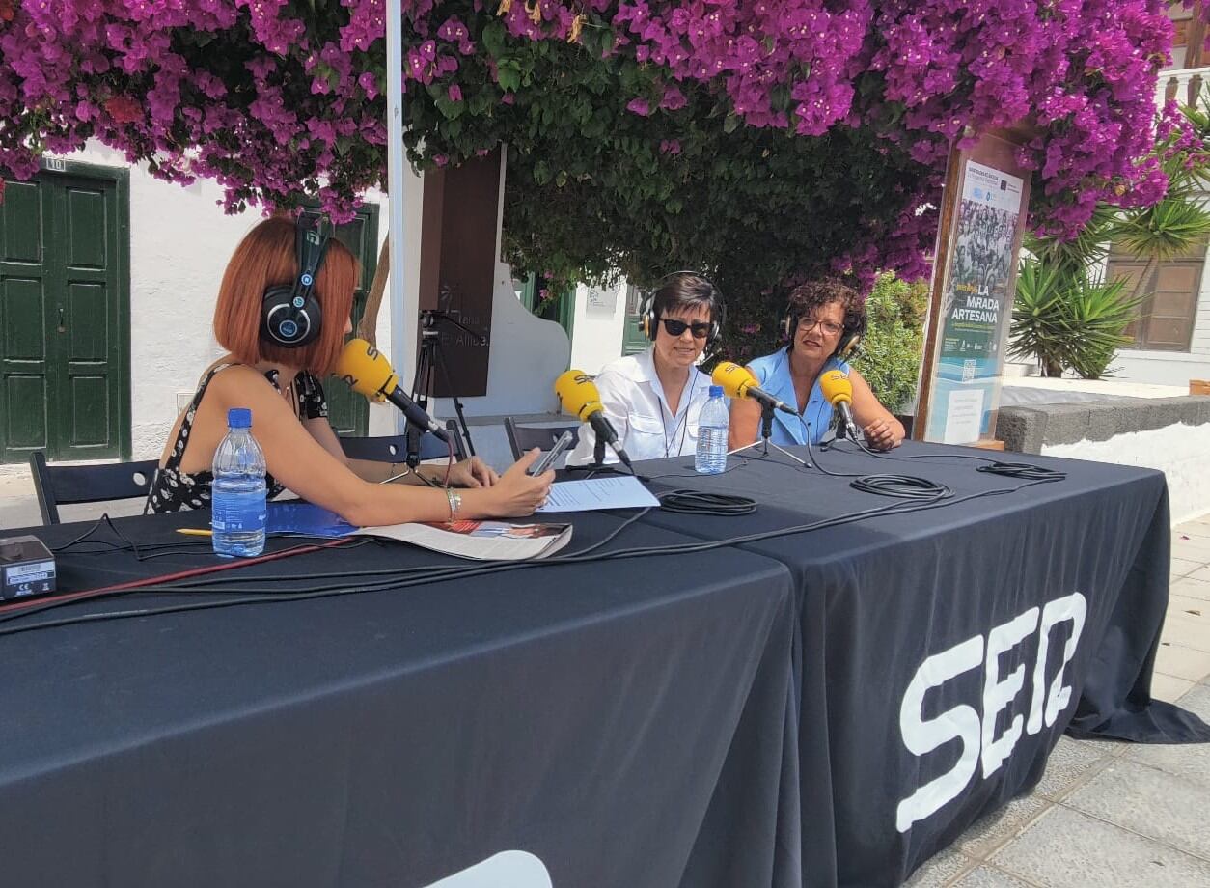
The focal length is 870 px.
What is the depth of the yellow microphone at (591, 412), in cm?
232.0
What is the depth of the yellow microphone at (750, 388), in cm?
283.8
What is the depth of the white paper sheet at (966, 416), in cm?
455.5
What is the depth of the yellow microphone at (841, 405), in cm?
288.3
